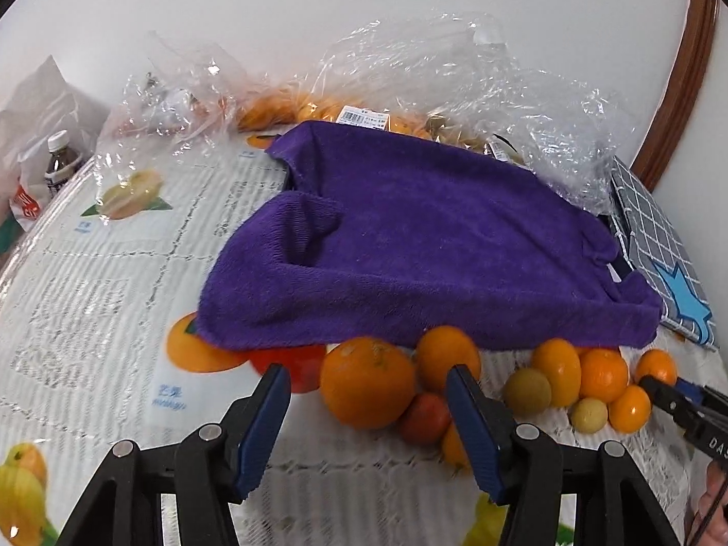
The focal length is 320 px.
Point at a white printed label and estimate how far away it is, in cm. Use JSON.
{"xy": [354, 116], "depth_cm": 33.3}
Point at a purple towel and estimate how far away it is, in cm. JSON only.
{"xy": [397, 236], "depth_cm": 22.8}
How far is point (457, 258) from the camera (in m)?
0.227
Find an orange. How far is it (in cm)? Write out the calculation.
Pixel: (368, 378)
Endpoints: (321, 383), (414, 383)
Span in pixels = 414 - 321 = 93 px
Real span: about 3.9 cm
Distance = focal length * real span / span in pixels = 320 * 3.9 / 93 = 13.4 cm
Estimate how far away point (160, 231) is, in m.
0.186
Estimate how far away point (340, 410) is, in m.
0.123
